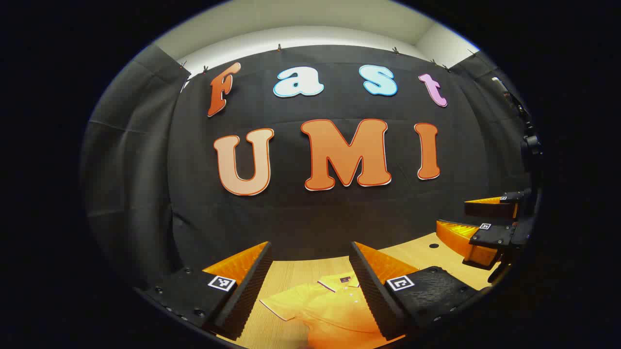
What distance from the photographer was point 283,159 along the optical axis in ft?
2.12

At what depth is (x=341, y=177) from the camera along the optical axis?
25.08 inches

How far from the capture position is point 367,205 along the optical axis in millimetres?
642

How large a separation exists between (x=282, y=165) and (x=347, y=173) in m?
0.28

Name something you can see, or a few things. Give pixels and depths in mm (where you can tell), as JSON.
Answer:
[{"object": "wooden table", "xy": [416, 255], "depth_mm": 511}, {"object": "yellow-orange polo shirt", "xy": [330, 310]}]

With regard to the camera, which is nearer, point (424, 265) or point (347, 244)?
point (424, 265)

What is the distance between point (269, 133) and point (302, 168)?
233mm

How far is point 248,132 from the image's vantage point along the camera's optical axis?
647 mm

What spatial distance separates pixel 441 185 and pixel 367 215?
483 millimetres

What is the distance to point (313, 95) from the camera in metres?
0.65

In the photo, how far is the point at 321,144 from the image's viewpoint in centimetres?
63.9

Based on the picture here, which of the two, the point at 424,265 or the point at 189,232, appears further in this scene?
the point at 189,232

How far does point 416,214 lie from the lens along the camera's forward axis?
636 millimetres

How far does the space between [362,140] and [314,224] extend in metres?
0.46

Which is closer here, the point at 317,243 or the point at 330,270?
the point at 330,270

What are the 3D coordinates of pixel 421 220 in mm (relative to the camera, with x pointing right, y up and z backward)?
(587, -255, -636)

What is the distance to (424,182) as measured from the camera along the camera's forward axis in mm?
629

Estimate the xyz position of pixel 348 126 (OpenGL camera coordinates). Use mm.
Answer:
(172, 262, -641)
